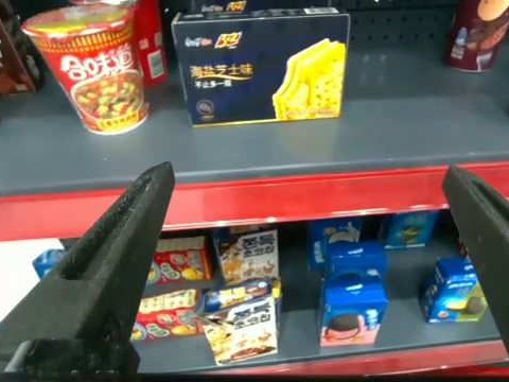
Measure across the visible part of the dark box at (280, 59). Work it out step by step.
Actual span ≈ 15.8 cm
Edges: (179, 66), (346, 56)
Span in the image = sqrt((346 - 179)^2 + (66 - 56)^2) = 167 px
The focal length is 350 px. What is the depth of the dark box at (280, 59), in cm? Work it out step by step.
Depth = focal length * actual span / span in the image = 350 * 15.8 / 167 = 33.1 cm
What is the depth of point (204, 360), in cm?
60.4
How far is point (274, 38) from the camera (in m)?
0.313
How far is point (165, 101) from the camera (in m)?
0.406
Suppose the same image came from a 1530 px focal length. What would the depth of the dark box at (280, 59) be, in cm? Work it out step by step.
Depth = focal length * actual span / span in the image = 1530 * 15.8 / 167 = 144.8 cm
